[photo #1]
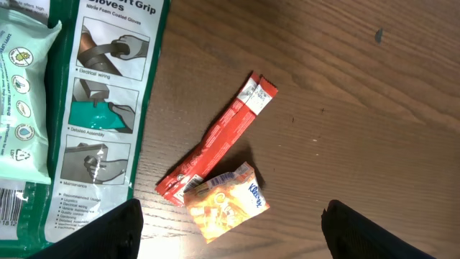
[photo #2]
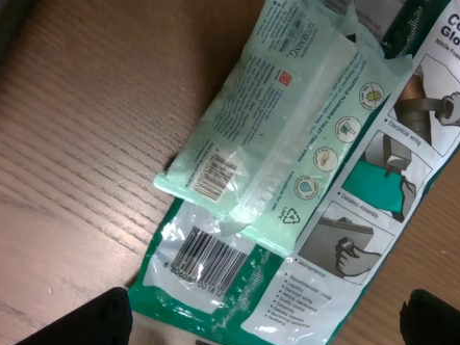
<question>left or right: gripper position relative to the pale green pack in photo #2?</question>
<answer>left</answer>
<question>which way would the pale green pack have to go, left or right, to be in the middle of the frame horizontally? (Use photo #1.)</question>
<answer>right</answer>
